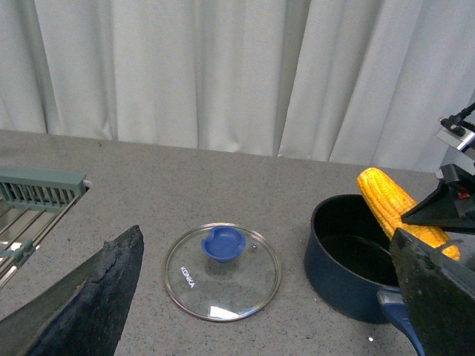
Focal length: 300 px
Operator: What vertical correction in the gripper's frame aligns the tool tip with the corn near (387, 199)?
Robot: 0.123 m down
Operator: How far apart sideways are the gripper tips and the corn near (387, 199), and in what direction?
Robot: 0.166 m to the right
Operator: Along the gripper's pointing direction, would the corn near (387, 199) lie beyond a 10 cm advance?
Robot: Yes
